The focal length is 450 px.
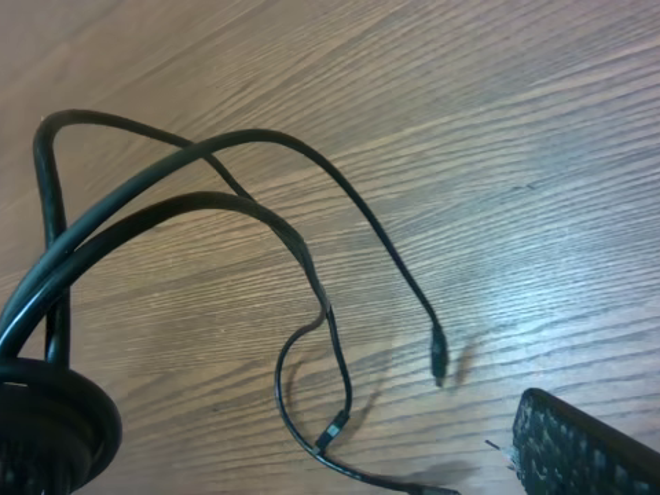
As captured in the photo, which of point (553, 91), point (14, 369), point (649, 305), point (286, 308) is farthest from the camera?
point (286, 308)

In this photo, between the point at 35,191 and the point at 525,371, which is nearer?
the point at 525,371

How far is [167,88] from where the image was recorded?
0.524 meters

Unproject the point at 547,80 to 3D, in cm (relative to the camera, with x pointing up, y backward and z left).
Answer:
(11.9, -32.6, -15.4)

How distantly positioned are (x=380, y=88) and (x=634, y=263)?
0.753 ft

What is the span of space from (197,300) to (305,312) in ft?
0.399

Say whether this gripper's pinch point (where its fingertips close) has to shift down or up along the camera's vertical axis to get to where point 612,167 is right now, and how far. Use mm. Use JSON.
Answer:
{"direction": "up", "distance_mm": 86}

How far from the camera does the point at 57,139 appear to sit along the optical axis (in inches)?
24.25

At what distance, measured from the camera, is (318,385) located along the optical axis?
0.347 meters

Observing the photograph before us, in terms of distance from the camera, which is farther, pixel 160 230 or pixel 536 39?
pixel 160 230

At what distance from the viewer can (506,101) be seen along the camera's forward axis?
33.5 cm

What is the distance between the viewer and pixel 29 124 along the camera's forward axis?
2.183 ft

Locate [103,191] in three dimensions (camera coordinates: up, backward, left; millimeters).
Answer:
(69, -533, 281)

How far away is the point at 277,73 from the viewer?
17.58 inches

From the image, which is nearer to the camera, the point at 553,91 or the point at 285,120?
the point at 553,91

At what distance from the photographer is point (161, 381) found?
1.373 ft

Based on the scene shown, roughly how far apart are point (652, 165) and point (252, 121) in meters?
0.329

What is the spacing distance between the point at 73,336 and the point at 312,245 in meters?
0.321

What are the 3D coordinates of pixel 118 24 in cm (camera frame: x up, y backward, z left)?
(32.0, -61.3, 30.3)

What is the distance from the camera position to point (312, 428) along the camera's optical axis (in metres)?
0.341

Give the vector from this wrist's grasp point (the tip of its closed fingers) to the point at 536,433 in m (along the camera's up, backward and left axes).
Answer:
(-0.002, 0.004, -0.047)

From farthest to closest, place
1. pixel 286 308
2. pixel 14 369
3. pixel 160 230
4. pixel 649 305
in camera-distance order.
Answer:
pixel 160 230 → pixel 286 308 → pixel 649 305 → pixel 14 369

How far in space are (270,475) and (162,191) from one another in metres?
0.308

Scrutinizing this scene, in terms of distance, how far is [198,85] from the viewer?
498mm

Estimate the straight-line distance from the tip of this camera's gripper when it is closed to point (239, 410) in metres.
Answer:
0.305

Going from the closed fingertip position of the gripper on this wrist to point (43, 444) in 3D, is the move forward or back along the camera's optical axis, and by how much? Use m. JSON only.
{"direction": "back", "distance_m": 0.018}

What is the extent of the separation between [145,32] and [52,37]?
228mm
